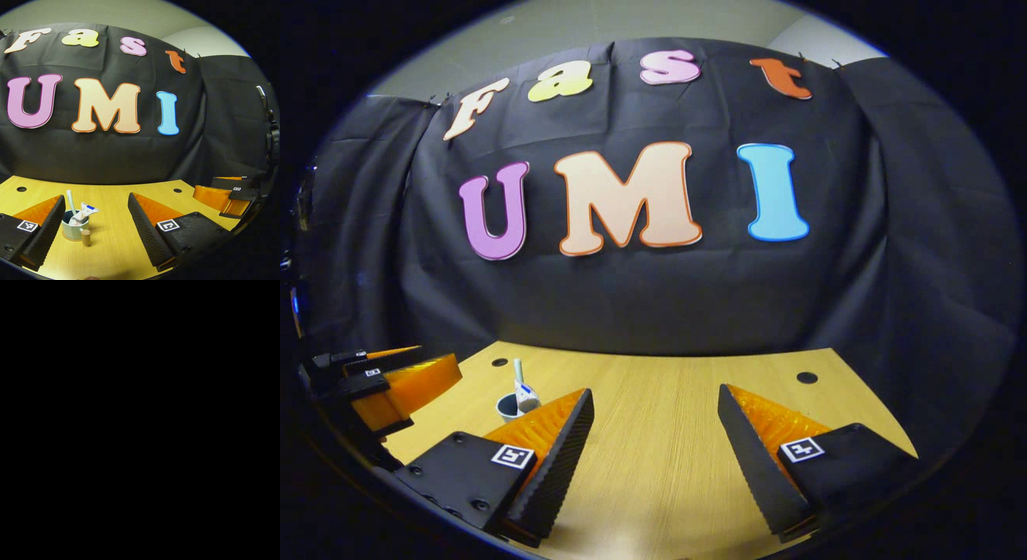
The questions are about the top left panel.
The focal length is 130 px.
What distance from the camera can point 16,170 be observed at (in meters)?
0.397

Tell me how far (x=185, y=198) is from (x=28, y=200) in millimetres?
798

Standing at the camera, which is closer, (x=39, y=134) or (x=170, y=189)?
(x=39, y=134)

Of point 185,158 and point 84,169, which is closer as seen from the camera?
point 84,169

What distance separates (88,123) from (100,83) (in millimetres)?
244

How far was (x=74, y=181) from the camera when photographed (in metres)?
0.580

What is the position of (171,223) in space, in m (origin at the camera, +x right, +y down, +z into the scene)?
(0.032, 0.071, 0.074)

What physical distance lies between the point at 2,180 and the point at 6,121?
0.403 m

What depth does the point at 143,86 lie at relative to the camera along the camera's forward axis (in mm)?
685

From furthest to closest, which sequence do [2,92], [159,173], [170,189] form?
[159,173] → [170,189] → [2,92]

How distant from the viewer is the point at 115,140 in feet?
2.091

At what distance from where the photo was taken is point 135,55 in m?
0.639

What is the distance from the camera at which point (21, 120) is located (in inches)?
14.77

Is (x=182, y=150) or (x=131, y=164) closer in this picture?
(x=131, y=164)

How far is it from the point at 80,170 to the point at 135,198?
555 millimetres

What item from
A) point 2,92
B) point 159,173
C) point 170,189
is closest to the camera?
point 2,92

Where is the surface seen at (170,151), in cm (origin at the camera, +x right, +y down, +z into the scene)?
(21.9, 8.4, 84.7)

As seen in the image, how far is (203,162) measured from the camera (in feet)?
3.106

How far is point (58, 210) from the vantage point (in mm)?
85

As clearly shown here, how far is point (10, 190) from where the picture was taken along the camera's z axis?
10.88 inches

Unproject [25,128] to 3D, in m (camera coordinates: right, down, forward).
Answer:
(-0.525, -0.065, 0.396)

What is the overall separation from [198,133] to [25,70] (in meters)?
1.261

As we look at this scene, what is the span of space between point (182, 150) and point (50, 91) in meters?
0.934
